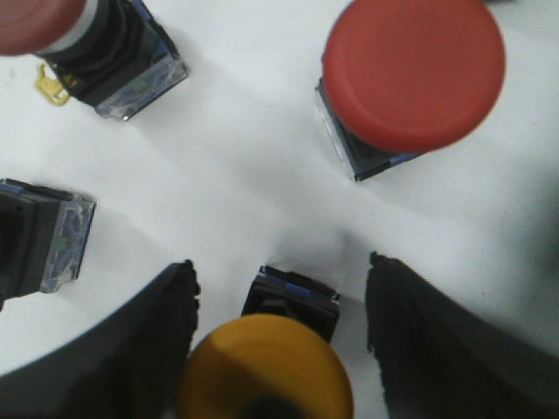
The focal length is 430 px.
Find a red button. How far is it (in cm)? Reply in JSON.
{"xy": [414, 67], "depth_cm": 9.0}
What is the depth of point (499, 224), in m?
0.16
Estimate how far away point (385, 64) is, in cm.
9.1
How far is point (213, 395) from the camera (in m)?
0.09
